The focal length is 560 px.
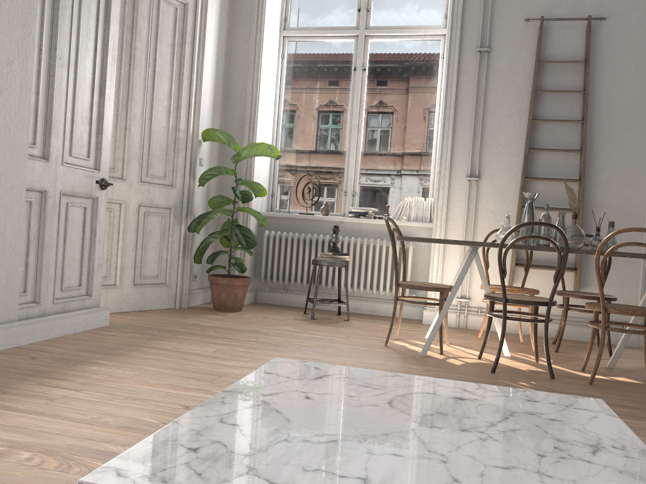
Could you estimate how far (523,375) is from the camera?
131 inches

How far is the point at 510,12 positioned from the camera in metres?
4.99

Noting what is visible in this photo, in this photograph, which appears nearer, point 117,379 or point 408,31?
point 117,379

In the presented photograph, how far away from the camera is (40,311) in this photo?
335cm

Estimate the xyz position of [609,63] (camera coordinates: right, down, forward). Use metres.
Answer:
(2.46, -1.57, 4.81)

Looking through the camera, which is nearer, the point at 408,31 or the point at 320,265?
the point at 320,265

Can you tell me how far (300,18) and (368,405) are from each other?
5.54 meters

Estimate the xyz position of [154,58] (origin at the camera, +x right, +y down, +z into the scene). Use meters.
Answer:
(-1.40, -1.56, 4.63)

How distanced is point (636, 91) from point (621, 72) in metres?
0.20

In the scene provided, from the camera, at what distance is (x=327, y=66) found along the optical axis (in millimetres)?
5899

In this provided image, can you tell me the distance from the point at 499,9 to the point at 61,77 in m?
3.73

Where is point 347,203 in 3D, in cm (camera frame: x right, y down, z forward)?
(25, -45, 581)

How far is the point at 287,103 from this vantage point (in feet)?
19.7

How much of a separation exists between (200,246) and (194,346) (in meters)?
1.78

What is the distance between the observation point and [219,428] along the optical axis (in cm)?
98

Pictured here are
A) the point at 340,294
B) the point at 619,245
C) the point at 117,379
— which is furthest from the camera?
the point at 340,294

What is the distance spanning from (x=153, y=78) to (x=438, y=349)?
3152 millimetres

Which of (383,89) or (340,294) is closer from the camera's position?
(340,294)

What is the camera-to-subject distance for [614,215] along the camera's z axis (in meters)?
4.80

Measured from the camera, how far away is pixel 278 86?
5.98 meters

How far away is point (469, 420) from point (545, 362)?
297cm

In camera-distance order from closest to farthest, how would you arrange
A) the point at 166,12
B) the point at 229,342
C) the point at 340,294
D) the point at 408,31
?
1. the point at 229,342
2. the point at 166,12
3. the point at 340,294
4. the point at 408,31

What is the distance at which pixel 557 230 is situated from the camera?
10.6ft
